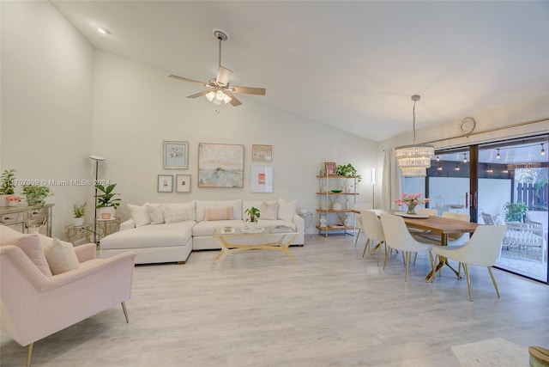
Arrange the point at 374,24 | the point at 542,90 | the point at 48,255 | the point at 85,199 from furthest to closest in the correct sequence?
the point at 85,199, the point at 542,90, the point at 374,24, the point at 48,255

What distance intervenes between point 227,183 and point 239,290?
2897 millimetres

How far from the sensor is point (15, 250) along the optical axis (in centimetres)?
129

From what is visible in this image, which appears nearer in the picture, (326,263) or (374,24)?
(374,24)

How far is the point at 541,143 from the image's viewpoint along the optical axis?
113 inches

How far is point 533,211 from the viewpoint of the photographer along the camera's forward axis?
2998 millimetres

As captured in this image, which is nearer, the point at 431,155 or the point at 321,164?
the point at 431,155

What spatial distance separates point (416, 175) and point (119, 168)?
5672 millimetres

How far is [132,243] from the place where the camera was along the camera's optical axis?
3.23 metres

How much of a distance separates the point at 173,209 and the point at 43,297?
2.95m

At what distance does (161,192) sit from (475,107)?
5.95m

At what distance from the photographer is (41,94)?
10.4ft

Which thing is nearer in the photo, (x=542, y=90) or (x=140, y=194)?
(x=542, y=90)

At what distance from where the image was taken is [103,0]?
9.78 ft

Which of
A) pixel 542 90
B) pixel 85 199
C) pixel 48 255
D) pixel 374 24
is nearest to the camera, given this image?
pixel 48 255

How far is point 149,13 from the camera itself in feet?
9.89

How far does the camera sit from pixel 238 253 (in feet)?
12.6

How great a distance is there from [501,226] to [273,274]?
2645mm

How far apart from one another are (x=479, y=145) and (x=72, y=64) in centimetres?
716

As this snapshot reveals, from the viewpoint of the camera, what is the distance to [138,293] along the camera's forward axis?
2406 mm

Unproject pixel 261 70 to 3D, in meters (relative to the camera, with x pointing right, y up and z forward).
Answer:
(-0.23, 1.93, 3.64)

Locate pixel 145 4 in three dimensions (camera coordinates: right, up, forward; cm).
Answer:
(-174, 240, 288)

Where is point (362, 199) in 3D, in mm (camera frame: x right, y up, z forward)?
(2383, -442, 5789)
